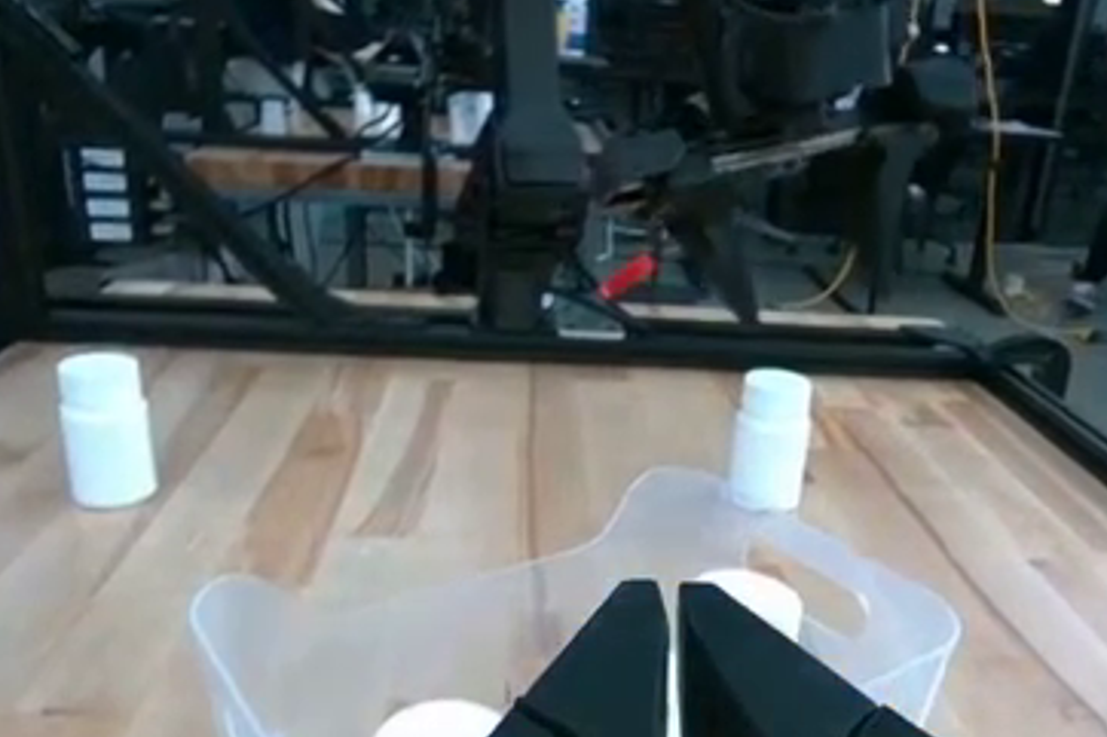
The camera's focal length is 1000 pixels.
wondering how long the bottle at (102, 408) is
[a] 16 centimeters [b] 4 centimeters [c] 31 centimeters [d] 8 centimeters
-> [d]
